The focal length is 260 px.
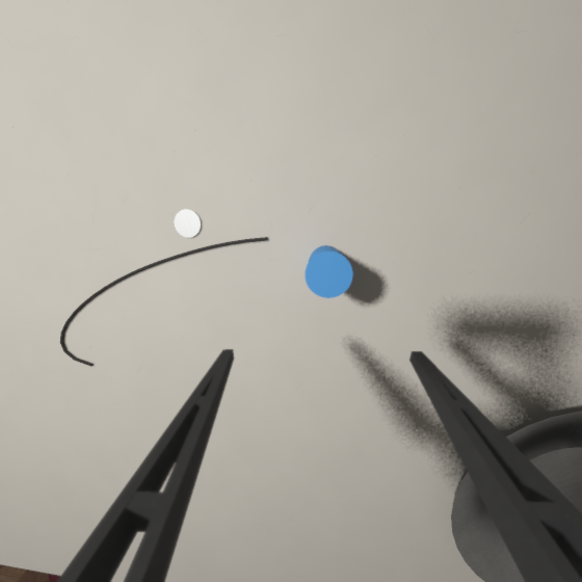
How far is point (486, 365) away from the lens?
0.243 meters

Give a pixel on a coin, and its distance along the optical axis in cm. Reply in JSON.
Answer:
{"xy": [187, 223], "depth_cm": 24.1}

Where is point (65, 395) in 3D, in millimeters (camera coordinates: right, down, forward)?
(-257, 119, 301)

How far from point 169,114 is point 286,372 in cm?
25.5

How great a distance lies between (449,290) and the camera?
0.232 meters

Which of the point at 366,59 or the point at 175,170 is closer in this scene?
the point at 366,59

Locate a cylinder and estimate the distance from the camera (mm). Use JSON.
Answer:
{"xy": [327, 272], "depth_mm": 168}

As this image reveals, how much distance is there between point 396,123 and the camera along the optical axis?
0.208m

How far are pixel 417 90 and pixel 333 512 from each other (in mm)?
419

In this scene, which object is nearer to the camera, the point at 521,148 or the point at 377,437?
the point at 521,148

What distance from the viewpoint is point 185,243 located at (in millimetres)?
247

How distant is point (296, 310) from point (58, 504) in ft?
1.348

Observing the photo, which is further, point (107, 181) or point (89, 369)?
point (89, 369)

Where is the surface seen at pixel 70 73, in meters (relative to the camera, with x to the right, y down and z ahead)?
(-0.188, -0.186, 0.225)

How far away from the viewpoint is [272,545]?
318 mm

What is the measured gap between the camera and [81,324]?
0.912 feet

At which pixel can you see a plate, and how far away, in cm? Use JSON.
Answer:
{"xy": [553, 458], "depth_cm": 25.2}

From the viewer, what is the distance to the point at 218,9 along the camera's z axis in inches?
8.01

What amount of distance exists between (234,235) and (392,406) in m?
0.227

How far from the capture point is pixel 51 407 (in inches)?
12.09
